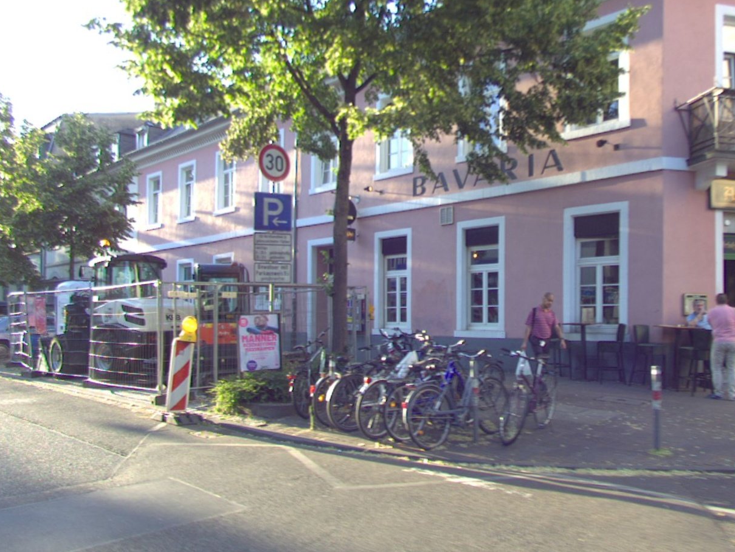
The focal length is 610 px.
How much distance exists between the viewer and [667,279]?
11127mm

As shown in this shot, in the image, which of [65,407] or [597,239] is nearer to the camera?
[65,407]

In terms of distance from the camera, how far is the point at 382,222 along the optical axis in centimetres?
1705

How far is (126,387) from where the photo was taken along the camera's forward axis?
13.1m

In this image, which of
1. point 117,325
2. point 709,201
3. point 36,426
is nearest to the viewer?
point 36,426

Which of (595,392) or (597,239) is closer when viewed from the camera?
(595,392)

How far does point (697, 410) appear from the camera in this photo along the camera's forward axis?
872 centimetres

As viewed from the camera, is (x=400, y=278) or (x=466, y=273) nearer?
(x=466, y=273)

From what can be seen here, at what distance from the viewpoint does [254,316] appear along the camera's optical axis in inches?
381

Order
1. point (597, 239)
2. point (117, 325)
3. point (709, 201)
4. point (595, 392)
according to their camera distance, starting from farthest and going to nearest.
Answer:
point (117, 325) → point (597, 239) → point (709, 201) → point (595, 392)

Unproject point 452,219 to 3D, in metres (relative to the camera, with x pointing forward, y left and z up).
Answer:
(15.10, -2.16, 1.37)

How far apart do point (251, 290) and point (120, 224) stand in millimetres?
9258

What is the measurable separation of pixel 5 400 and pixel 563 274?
36.2 feet

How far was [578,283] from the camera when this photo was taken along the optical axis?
41.6 ft

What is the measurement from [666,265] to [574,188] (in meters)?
2.57

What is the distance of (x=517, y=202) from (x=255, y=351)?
7.14 m

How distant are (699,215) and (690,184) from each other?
638mm

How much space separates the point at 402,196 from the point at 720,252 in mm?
8068

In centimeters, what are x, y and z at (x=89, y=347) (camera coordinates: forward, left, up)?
(1342, 578, -148)

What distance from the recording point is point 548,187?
13107 mm

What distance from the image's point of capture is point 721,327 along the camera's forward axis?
9.58 meters

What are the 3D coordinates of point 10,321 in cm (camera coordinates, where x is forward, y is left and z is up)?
(1841, 1006, -128)

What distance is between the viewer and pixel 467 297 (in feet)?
49.0
